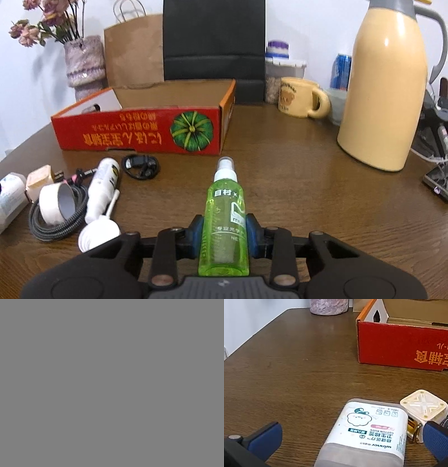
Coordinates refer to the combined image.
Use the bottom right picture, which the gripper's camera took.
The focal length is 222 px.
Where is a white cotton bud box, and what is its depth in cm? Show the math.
Location: (366, 438)
Edge pixels: (326, 439), (405, 447)
Apparent size = sqrt((405 - 326)^2 + (447 - 439)^2) = 79 px
Real size ≈ 6.2 cm
Depth = focal length * real size / apparent size = 222 * 6.2 / 79 = 17.4 cm
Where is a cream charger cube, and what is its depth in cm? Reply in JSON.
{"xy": [424, 408], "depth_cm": 20.9}
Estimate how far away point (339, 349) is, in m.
0.402
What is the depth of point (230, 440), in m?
0.087
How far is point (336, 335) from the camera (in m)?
0.459
